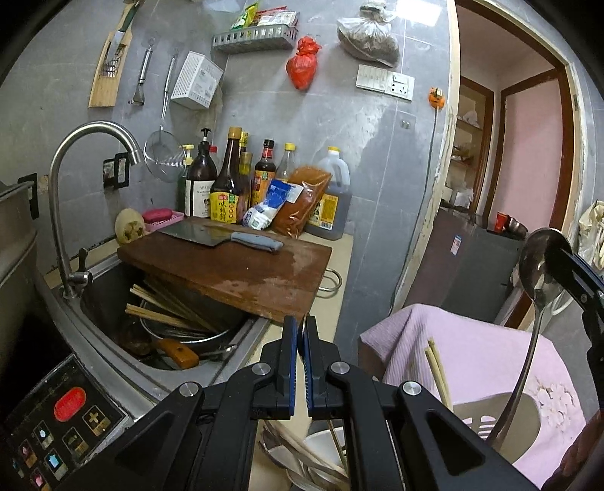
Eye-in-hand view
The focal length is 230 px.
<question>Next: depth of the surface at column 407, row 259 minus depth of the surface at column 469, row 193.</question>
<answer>Close to -79.0 cm.</answer>
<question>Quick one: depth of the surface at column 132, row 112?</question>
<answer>Depth: 35.3 cm.</answer>
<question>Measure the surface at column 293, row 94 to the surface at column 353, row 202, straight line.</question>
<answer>Roughly 39.0 cm in a straight line.</answer>
